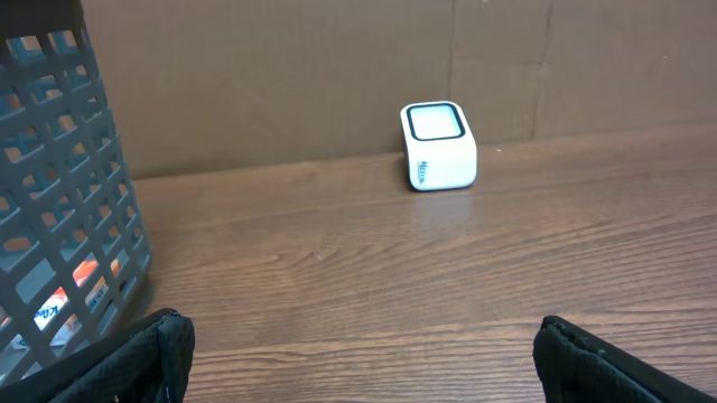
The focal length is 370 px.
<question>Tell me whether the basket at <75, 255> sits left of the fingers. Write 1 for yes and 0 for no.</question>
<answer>1</answer>
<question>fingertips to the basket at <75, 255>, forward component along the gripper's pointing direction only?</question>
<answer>129 mm</answer>
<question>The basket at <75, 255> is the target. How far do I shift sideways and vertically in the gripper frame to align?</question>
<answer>left: 190 mm / down: 65 mm</answer>
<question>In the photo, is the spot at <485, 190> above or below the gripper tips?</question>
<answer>above</answer>
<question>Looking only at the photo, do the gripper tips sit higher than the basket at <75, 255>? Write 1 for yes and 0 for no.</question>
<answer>0</answer>
